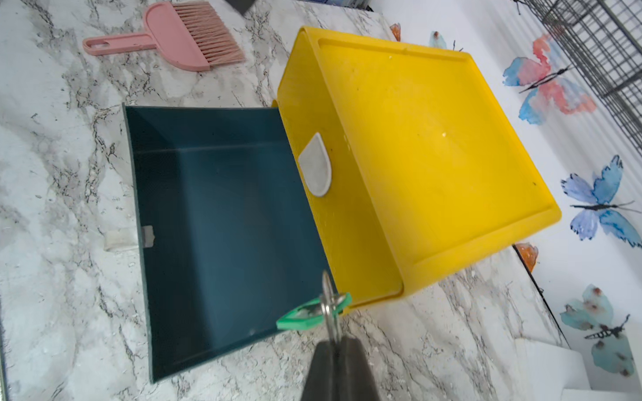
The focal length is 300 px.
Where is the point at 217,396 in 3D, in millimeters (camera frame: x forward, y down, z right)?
(293, 175, -99)

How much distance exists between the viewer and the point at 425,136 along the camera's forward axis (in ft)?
0.74

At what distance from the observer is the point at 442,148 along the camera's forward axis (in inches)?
8.96

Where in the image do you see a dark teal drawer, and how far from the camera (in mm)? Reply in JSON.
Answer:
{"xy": [216, 226], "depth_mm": 277}

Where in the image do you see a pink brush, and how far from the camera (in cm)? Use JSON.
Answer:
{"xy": [175, 38], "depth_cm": 42.4}

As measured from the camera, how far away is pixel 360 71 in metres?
0.22

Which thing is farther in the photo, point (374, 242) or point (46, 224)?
point (46, 224)

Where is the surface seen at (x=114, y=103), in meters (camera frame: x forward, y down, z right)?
(0.359, -0.109, -0.247)

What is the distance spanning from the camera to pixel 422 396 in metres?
0.38

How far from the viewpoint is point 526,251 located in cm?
58.2

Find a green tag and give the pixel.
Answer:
(301,318)

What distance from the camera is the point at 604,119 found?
0.43 metres

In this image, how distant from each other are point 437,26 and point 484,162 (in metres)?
0.49

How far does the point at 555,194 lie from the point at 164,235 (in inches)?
24.12

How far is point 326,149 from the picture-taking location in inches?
8.08

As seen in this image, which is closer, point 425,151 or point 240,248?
point 425,151

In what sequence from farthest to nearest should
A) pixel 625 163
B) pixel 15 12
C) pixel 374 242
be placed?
1. pixel 625 163
2. pixel 15 12
3. pixel 374 242

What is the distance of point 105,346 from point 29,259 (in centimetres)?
10.0

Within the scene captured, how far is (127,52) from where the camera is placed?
39.2 cm

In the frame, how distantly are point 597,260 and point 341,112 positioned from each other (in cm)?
56.3
